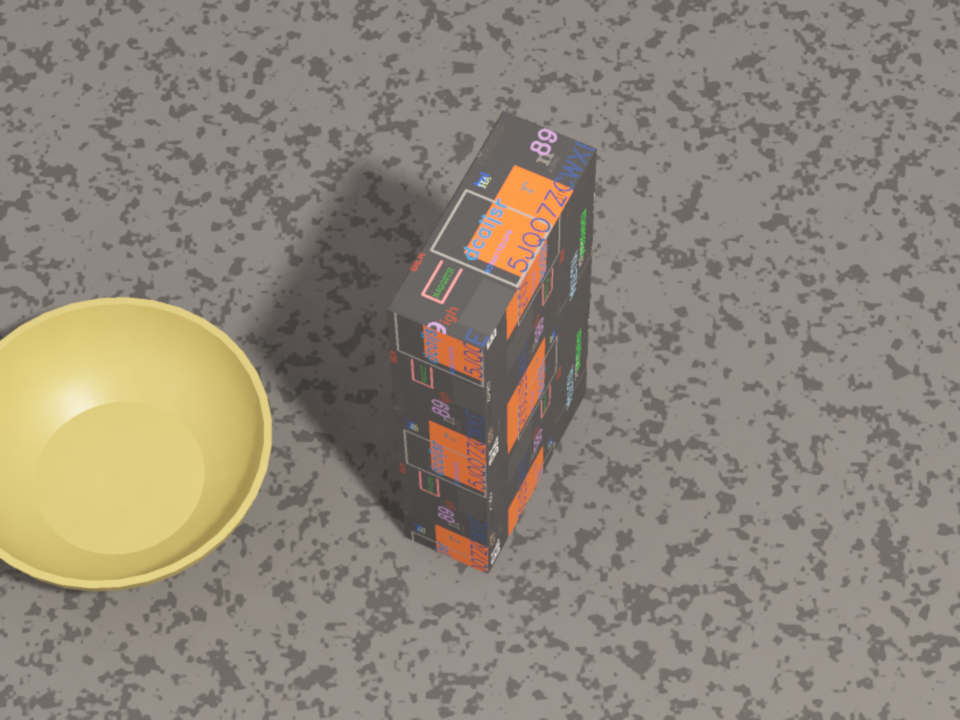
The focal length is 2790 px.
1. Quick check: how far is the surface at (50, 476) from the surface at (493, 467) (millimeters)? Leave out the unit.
195
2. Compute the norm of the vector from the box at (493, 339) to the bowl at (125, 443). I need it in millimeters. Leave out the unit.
230
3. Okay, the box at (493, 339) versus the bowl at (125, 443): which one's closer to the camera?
box
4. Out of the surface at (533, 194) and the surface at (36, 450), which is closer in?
surface at (533, 194)
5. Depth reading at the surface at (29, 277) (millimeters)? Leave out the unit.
1147
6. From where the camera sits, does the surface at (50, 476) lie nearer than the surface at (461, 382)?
No.
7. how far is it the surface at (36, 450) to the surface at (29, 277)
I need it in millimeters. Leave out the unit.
83
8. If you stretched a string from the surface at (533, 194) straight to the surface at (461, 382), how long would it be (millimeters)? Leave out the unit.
69
